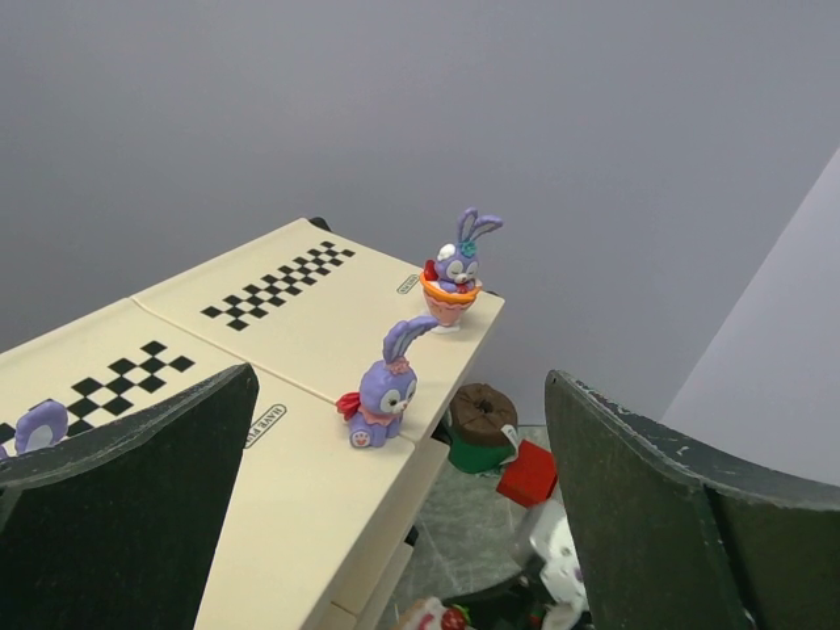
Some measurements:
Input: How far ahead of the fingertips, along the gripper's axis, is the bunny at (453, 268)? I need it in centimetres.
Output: 20.6 centimetres more.
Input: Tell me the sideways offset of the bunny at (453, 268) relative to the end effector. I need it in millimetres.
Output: About 31 millimetres right.
